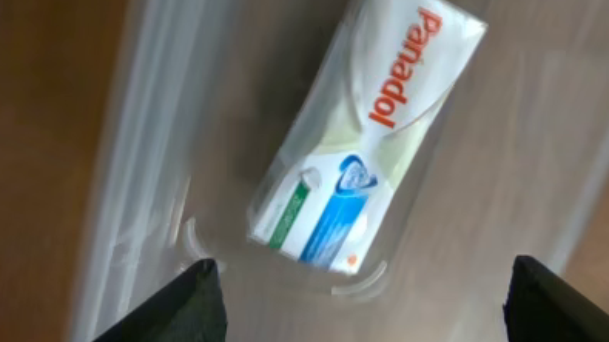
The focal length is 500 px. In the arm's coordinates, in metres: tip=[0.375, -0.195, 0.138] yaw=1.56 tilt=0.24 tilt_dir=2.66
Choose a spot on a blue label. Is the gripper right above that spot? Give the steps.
Blue label: at (356, 184)
Spot straight below the gripper: (338, 129)
Offset right in the image ≈ 0.007 m
Offset up in the image ≈ -0.023 m
Image right, in the arm's axes = (cos(yaw), sin(yaw)) = (cos(1.56), sin(1.56)) = (0.011, 1.000)
Image up, in the arm's axes = (-sin(yaw), cos(yaw)) = (-1.000, 0.011)
Move = offset right × image right + offset up × image up = 0.007 × (0.011, 1.000) + (-0.023) × (-1.000, 0.011) = (0.023, 0.007) m
Target = tip + move = (0.375, -0.195) + (0.023, 0.007) = (0.398, -0.188) m
Length of the move = √(0.023² + 0.007²) = 0.024 m
Lined up (within 0.02 m)? 0.024 ≥ 0.02, so no
